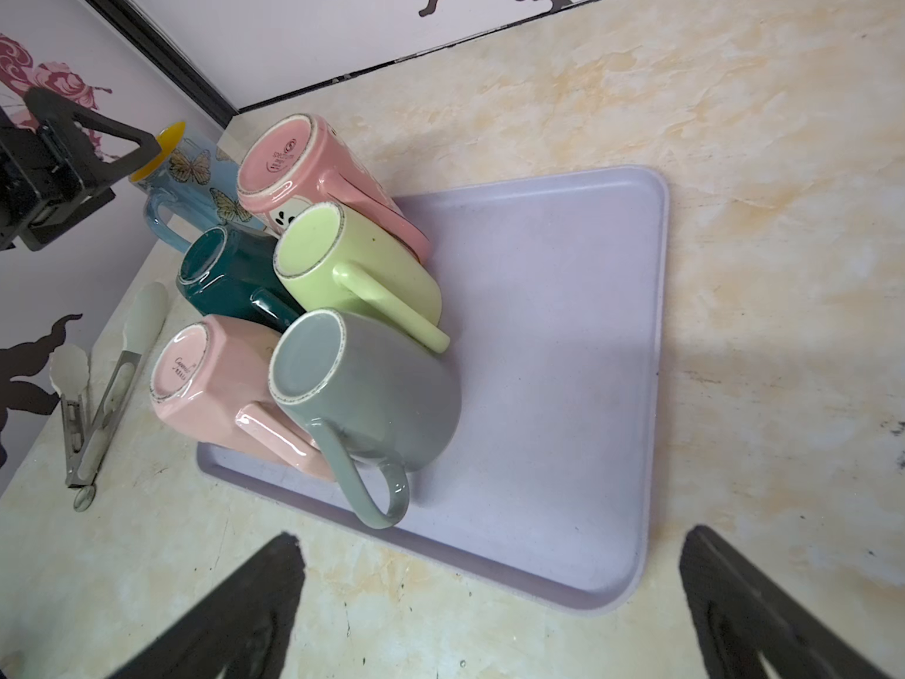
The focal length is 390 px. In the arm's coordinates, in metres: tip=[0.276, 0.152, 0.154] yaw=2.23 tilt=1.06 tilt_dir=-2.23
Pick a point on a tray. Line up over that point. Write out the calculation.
Tray: at (528, 510)
Going straight down, the gripper lands at: (601, 572)
Offset right in the image ≈ -0.039 m
Offset up in the image ≈ 0.030 m
Image right, in the arm's axes = (cos(yaw), sin(yaw)) = (cos(2.23), sin(2.23)) = (-0.612, 0.790)
Image up, in the arm's axes = (-sin(yaw), cos(yaw)) = (-0.790, -0.612)
Move = offset right * image right + offset up * image up = -0.039 * (-0.612, 0.790) + 0.030 * (-0.790, -0.612) = (0.000, -0.049) m
Target = tip + move = (0.276, 0.152) + (0.000, -0.049) = (0.276, 0.103) m
Length of the move = sqrt(0.000^2 + (-0.049)^2) = 0.049 m
Lined up to begin with (within 0.02 m)? 0.049 >= 0.02, so no
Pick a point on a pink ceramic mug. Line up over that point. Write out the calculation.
Pink ceramic mug: at (211, 397)
Going straight down, the gripper lands at: (601, 572)
Offset right in the image ≈ -0.194 m
Offset up in the image ≈ 0.079 m
Image right, in the arm's axes = (cos(yaw), sin(yaw)) = (cos(2.23), sin(2.23)) = (-0.612, 0.790)
Image up, in the arm's axes = (-sin(yaw), cos(yaw)) = (-0.790, -0.612)
Move = offset right * image right + offset up * image up = -0.194 * (-0.612, 0.790) + 0.079 * (-0.790, -0.612) = (0.056, -0.202) m
Target = tip + move = (0.276, 0.152) + (0.056, -0.202) = (0.332, -0.050) m
Length of the move = sqrt(0.056^2 + (-0.202)^2) = 0.210 m
Lined up to begin with (within 0.02 m)? 0.210 >= 0.02, so no
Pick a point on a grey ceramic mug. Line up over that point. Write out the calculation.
Grey ceramic mug: at (356, 382)
Going straight down, the gripper lands at: (601, 572)
Offset right in the image ≈ -0.100 m
Offset up in the image ≈ 0.078 m
Image right, in the arm's axes = (cos(yaw), sin(yaw)) = (cos(2.23), sin(2.23)) = (-0.612, 0.790)
Image up, in the arm's axes = (-sin(yaw), cos(yaw)) = (-0.790, -0.612)
Move = offset right * image right + offset up * image up = -0.100 * (-0.612, 0.790) + 0.078 * (-0.790, -0.612) = (0.000, -0.127) m
Target = tip + move = (0.276, 0.152) + (0.000, -0.127) = (0.276, 0.025) m
Length of the move = sqrt(0.000^2 + (-0.127)^2) = 0.127 m
Lined up to begin with (within 0.02 m)? 0.127 >= 0.02, so no
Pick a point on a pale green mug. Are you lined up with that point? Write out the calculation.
Pale green mug: at (344, 265)
Going straight down, the gripper lands at: (601, 572)
Offset right in the image ≈ -0.120 m
Offset up in the image ≈ 0.151 m
Image right, in the arm's axes = (cos(yaw), sin(yaw)) = (cos(2.23), sin(2.23)) = (-0.612, 0.790)
Image up, in the arm's axes = (-sin(yaw), cos(yaw)) = (-0.790, -0.612)
Move = offset right * image right + offset up * image up = -0.120 * (-0.612, 0.790) + 0.151 * (-0.790, -0.612) = (-0.046, -0.187) m
Target = tip + move = (0.276, 0.152) + (-0.046, -0.187) = (0.230, -0.035) m
Length of the move = sqrt((-0.046)^2 + (-0.187)^2) = 0.193 m
Lined up (within 0.02 m)? 0.193 >= 0.02, so no
